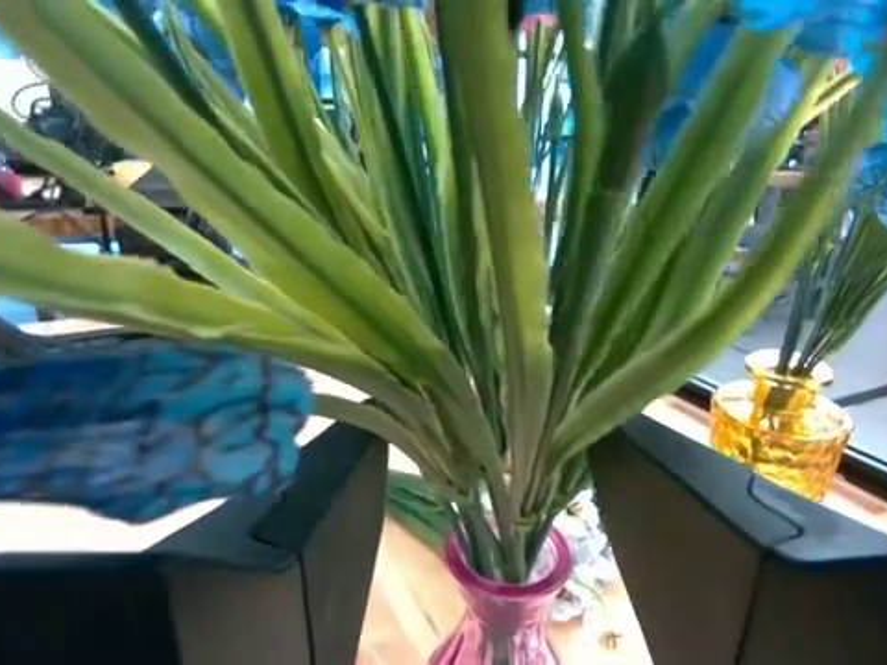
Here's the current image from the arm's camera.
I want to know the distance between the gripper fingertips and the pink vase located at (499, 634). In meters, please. about 0.088 m
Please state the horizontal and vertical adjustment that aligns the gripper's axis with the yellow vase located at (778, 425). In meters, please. 0.174 m right, then 0.112 m down
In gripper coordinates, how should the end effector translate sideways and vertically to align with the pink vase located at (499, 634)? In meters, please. 0.004 m right, then 0.083 m down
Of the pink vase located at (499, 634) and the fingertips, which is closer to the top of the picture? the fingertips
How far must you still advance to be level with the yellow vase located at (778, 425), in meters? about 0.195 m
